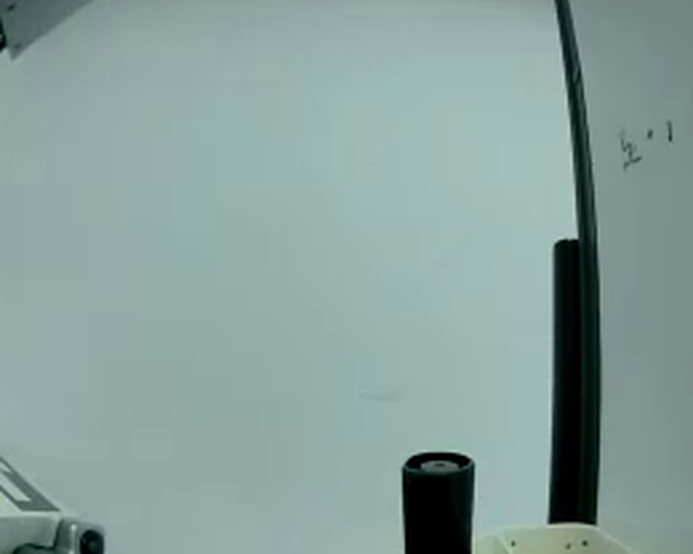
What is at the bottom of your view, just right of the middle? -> A black cylindrical object
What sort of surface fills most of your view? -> A smooth, pale, mostly blank surface
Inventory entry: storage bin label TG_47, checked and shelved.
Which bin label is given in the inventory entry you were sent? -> The bin label is TG_47.
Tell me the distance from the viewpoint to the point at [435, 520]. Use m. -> around 0.084 m
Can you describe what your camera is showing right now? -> A pale, mostly blank surface with a dark strip running down the right side, a black cylindrical object and a cream-coloured piece at the bottom, and parts of some equipment at the left corners.
